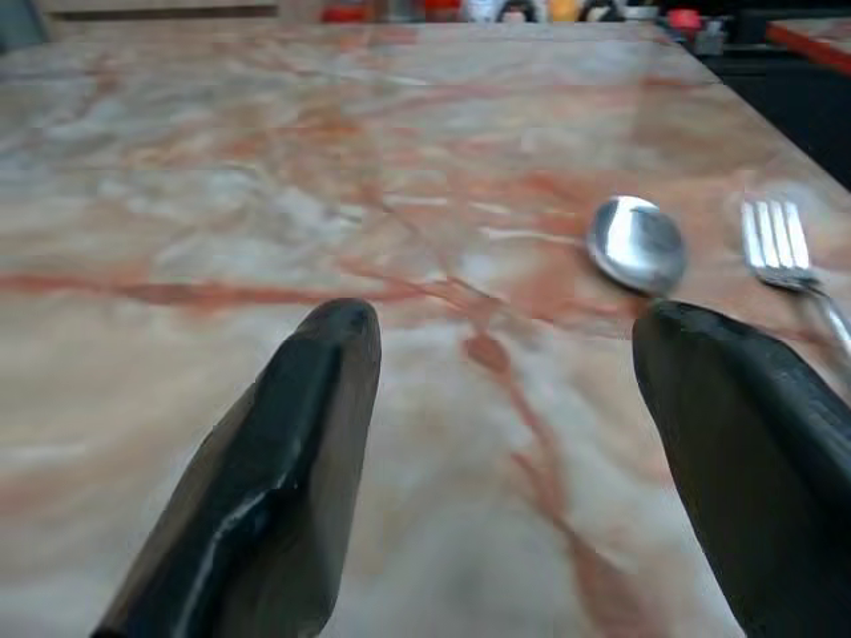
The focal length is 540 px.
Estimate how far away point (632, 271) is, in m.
0.214
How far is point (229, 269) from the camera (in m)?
0.227
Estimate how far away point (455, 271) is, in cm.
22.5
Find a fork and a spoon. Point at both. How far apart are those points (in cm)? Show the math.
Fork: pixel (773, 231), depth ≈ 24.3 cm
Spoon: pixel (633, 239), depth ≈ 22.3 cm
Gap across the image ≈ 7.3 cm
Depth gap = 24.3 - 22.3 = 2.0 cm
Total distance = √(gap across the image² + depth gap²) = √(7.3² + 2.0²) = 7.6 cm
